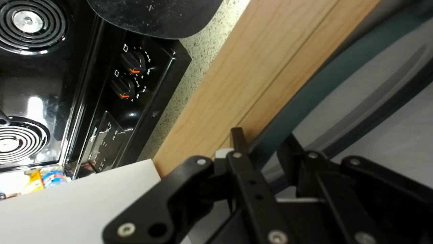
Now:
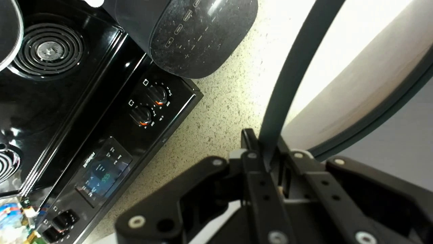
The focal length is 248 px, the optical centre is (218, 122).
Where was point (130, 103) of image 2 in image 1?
[116, 74]
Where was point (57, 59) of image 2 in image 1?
[39, 30]
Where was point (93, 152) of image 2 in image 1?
[95, 127]
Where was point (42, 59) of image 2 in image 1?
[22, 31]
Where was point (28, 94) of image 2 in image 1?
[27, 70]
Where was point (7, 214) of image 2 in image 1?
[51, 180]
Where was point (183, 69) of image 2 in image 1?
[152, 26]
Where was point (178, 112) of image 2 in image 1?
[160, 81]
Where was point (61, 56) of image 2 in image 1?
[43, 26]
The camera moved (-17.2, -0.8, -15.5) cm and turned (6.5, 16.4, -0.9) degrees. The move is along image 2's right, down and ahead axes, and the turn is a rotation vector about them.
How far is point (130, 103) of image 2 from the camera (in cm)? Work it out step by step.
In image 1: (116, 74)
Lens distortion: small
Corrected for the turn = (116, 74) rotated by (-6.5, -16.4, 0.9) degrees = (23, 94)
Disparity in x = 23 - 130 = -107 px
Pixels from centre = 23 - 218 = -195 px
Depth = (focal length · move right - pixels from centre · move ahead) / disparity = (248 · (-17.2) - (-195) · (-15.5)) / (-107) = (-4265.6 - 3022.5) / (-107) = -7288.1 / (-107) = 68.1 cm
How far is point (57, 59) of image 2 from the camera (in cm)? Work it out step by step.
In image 1: (39, 30)
Lens distortion: small
Corrected for the turn = (39, 30) rotated by (-6.5, -16.4, 0.9) degrees = (-87, 34)
Disparity in x = -87 - 57 = -144 px
Pixels from centre = -87 - 218 = -305 px
Depth = (focal length · move right - pixels from centre · move ahead) / disparity = (248 · (-17.2) - (-305) · (-15.5)) / (-144) = (-4265.6 - 4727.5) / (-144) = -8993.1 / (-144) = 62.5 cm
